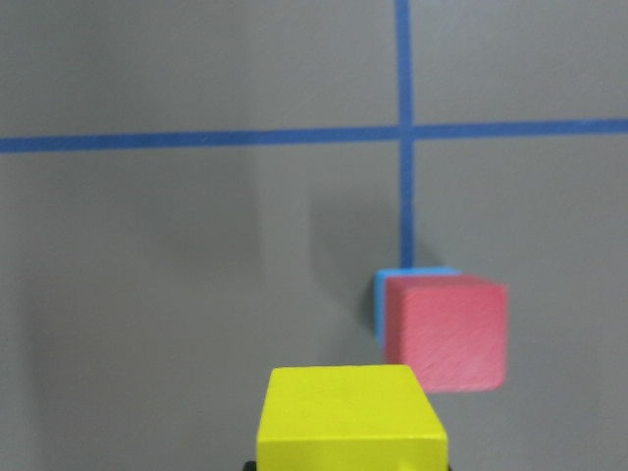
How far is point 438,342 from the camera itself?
22.9 cm

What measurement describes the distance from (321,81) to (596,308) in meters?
0.25

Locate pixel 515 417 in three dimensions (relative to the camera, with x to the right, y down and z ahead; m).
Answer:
(0.145, 0.130, 0.327)

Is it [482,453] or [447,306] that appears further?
[482,453]

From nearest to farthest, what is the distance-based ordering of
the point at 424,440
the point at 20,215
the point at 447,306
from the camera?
the point at 424,440, the point at 447,306, the point at 20,215

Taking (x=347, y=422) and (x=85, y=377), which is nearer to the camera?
(x=347, y=422)

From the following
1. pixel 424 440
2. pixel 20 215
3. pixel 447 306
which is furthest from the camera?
pixel 20 215

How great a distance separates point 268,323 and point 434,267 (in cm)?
12.3

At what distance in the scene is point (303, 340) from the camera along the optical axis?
320mm

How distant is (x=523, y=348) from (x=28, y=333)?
0.35m

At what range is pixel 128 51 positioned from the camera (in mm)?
306

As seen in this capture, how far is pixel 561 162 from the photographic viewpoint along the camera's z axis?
31.8 cm

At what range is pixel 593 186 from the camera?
0.32m

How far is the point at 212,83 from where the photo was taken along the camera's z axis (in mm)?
309

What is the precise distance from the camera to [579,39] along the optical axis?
0.31m

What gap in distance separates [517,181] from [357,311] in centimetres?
14.4

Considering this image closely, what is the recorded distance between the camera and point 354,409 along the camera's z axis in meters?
0.13

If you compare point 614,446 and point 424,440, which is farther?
point 614,446

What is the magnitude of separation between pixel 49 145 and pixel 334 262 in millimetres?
209

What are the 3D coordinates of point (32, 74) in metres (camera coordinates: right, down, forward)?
(-0.189, -0.110, 0.305)

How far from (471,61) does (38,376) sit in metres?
0.37

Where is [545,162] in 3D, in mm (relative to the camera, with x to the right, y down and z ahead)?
(161, -52, 318)

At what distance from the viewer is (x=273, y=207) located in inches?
12.38
